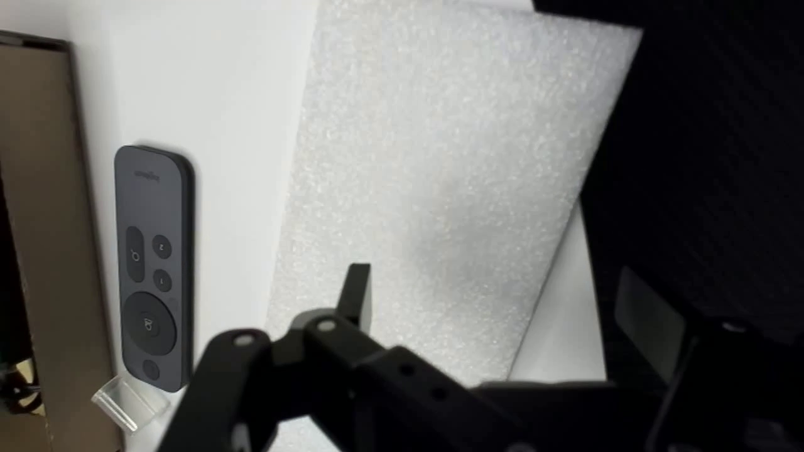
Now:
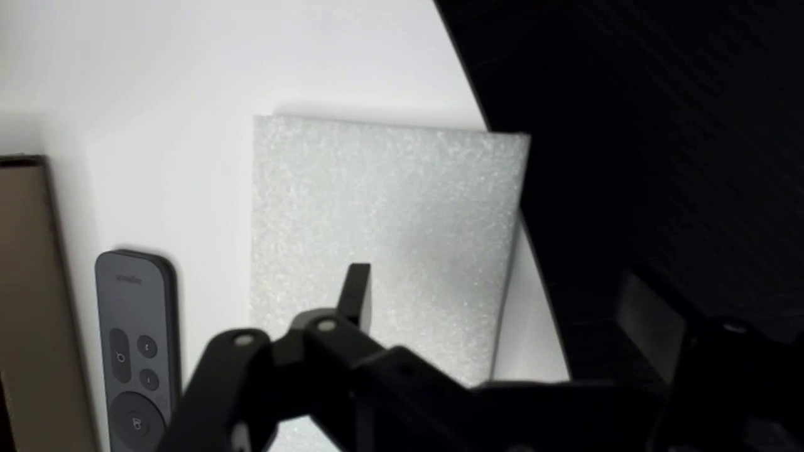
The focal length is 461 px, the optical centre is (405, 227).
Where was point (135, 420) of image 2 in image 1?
[147, 321]
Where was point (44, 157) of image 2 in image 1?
[69, 43]
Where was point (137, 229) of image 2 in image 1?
[159, 125]
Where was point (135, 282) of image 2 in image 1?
[154, 179]
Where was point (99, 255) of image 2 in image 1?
[119, 148]
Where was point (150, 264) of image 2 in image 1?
[169, 161]
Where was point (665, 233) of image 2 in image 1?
[700, 214]
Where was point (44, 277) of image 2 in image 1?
[64, 168]
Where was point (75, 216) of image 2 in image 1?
[97, 108]
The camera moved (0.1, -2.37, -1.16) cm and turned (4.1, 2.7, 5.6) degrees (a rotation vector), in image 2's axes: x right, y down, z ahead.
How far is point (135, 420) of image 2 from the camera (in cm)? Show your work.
Match in image 1: (147, 321)
Lens distortion: small
Without the rotation = (147, 321) rotated by (-4.1, -2.7, -5.6) degrees = (125, 386)
Parallax in y = 386 - 420 = -34 px
Pixels from centre = 386 - 227 = 159 px
Depth = (focal length · move down - pixels from centre · move ahead) / parallax = (461 · (-2.37) - 159 · (-1.16)) / (-34) = (-1092.57 - (-184.44)) / (-34) = -908.13 / (-34) = 26.7 cm
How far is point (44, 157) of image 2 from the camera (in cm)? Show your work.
Match in image 1: (69, 43)
Lens distortion: small
Without the rotation = (69, 43) rotated by (-4.1, -2.7, -5.6) degrees = (28, 109)
Parallax in y = 109 - 157 = -48 px
Pixels from centre = 109 - 227 = -118 px
Depth = (focal length · move down - pixels from centre · move ahead) / parallax = (461 · (-2.37) - (-118) · (-1.16)) / (-48) = (-1092.57 - 136.88) / (-48) = -1229.45 / (-48) = 25.6 cm
